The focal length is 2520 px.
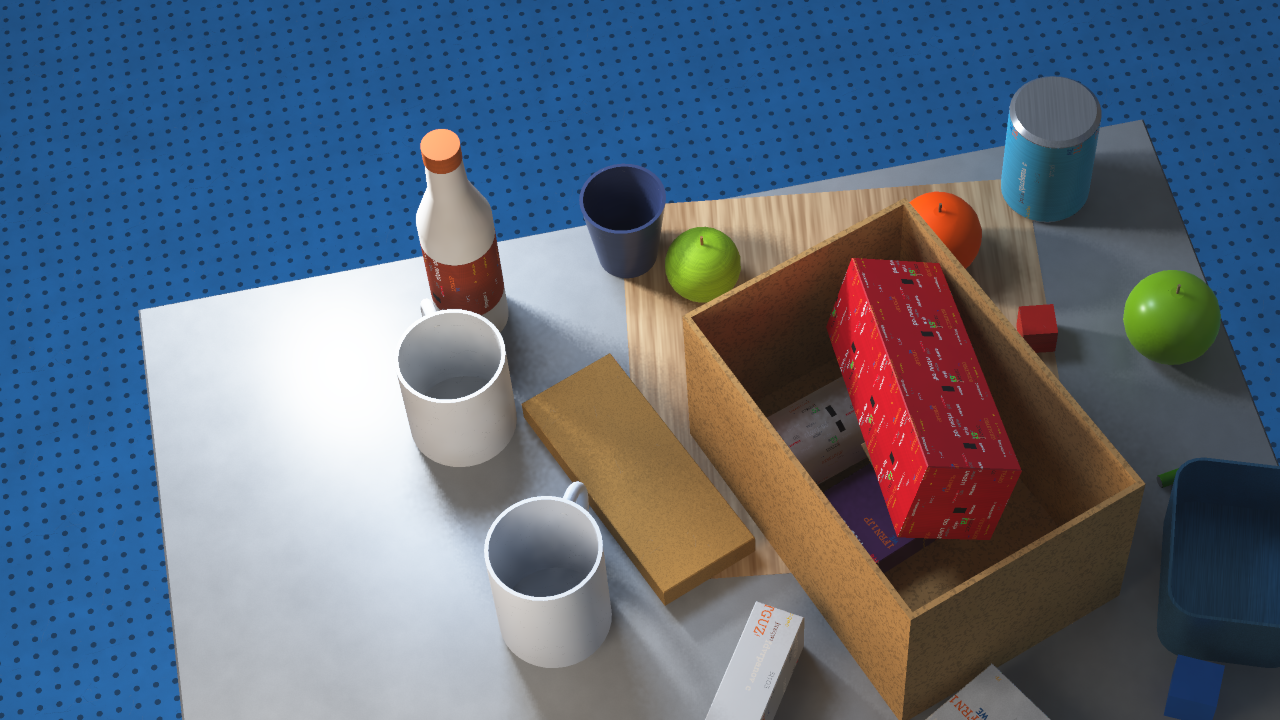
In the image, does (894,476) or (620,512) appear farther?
(620,512)

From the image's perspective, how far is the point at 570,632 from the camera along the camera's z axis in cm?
187.4

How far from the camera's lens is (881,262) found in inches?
74.77

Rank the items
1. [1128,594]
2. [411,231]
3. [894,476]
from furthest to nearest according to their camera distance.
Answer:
[411,231], [1128,594], [894,476]

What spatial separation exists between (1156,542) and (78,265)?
62.16 inches

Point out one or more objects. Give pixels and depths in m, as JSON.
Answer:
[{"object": "box", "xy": [639, 479], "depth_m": 1.977}]

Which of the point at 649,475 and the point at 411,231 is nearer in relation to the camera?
the point at 649,475

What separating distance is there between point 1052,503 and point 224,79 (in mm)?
1598

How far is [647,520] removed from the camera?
1.957 meters

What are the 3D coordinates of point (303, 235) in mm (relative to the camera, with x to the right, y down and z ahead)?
(-410, -152, 3078)

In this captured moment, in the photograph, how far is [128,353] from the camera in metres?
2.997

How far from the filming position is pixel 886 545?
192.8 cm

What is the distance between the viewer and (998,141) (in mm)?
3102

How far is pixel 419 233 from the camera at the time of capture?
77.83 inches

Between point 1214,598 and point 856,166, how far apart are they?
125.9cm

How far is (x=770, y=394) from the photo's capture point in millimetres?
2036

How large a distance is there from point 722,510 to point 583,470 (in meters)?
0.115

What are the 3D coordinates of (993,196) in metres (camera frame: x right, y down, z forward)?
(0.299, -0.138, 2.135)
